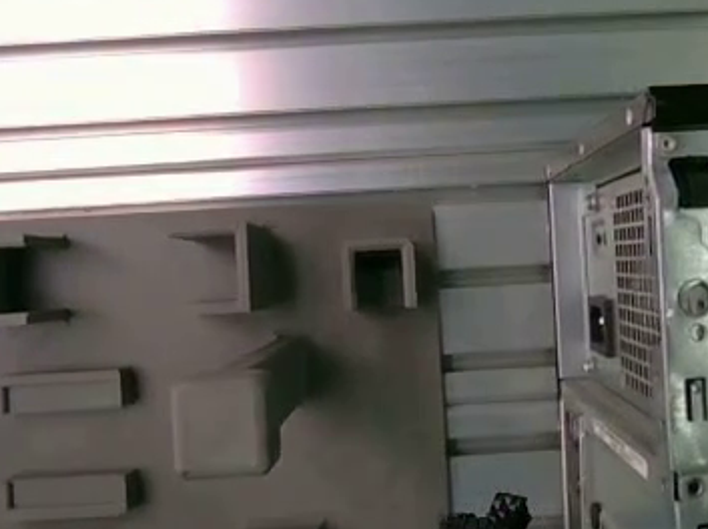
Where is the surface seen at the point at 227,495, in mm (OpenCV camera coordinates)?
(-57, 106, 375)

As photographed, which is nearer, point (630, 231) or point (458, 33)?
point (630, 231)

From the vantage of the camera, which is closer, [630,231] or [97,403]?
[630,231]

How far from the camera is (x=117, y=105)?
1.263 feet

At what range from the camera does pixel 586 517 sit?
311mm

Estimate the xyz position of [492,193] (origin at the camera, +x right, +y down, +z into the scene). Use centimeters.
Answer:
(6.6, -3.4, 37.2)

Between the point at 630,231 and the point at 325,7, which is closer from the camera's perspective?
the point at 630,231

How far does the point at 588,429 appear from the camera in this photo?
305 millimetres

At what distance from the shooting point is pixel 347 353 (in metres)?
0.372

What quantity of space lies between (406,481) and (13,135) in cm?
24.8

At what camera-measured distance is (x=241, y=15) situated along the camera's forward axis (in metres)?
0.379

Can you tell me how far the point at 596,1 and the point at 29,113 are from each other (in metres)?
0.275

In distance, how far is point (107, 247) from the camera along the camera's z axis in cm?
38.1

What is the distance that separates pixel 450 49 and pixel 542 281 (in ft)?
0.389

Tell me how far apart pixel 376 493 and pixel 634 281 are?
0.536 feet

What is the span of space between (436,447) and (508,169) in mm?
135

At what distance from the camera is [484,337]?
0.372m

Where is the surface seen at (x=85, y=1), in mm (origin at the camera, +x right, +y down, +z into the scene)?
(-127, -126, 386)

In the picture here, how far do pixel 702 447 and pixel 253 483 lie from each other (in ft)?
0.744

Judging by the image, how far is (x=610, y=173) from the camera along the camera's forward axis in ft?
0.965

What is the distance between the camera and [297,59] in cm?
37.7
